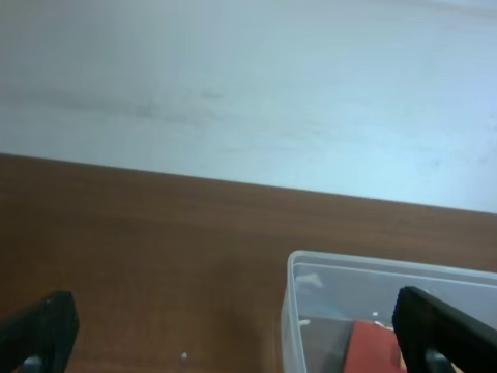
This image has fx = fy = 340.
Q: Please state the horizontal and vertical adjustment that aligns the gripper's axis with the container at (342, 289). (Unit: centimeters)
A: 12.5 right and 21.6 down
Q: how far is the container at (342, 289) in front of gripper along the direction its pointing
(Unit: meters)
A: 0.238
